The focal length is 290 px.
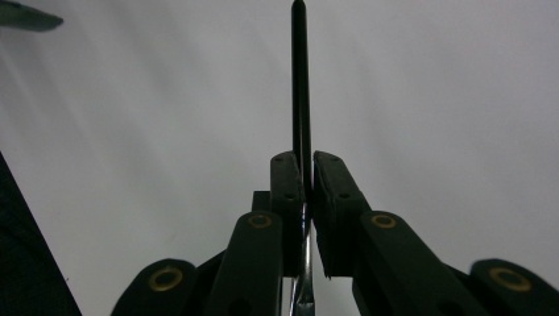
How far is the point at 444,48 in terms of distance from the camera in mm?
197

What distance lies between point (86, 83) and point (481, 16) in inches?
11.19

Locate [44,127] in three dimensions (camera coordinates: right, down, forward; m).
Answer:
(-0.165, -0.022, 0.200)

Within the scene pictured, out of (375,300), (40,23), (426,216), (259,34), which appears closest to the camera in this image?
(375,300)

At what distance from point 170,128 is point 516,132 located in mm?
230

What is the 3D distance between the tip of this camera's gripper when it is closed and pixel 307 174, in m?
0.019

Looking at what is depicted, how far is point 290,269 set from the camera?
0.257ft

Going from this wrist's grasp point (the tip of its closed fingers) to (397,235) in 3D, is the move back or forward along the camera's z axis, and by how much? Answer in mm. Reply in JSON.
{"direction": "back", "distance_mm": 47}

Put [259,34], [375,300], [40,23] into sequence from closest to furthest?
1. [375,300]
2. [40,23]
3. [259,34]

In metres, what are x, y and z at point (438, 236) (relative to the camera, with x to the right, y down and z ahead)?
(0.100, 0.050, 0.179)

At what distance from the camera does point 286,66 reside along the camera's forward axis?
7.86 inches

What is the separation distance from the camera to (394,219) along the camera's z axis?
0.072 m

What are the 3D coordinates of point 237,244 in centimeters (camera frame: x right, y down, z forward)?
(-0.9, 1.9, 6.2)

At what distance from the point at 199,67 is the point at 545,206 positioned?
24.3cm

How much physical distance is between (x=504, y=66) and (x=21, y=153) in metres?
0.337

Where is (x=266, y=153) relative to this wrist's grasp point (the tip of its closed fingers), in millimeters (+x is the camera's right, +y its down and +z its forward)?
(-17, -9, 79)

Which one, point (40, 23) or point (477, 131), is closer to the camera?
point (40, 23)

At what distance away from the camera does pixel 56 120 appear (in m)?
0.200

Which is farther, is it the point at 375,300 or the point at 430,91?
the point at 430,91

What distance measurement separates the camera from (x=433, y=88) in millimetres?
193

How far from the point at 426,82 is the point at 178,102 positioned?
0.560 ft

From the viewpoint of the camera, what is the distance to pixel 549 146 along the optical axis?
7.26 inches

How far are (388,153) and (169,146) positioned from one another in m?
0.146

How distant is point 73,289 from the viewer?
0.600ft

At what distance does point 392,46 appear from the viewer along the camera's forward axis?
0.199 meters

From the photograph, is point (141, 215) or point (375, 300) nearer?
point (375, 300)

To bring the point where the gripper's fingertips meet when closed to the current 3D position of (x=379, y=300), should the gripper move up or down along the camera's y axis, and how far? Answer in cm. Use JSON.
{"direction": "down", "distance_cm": 2.4}
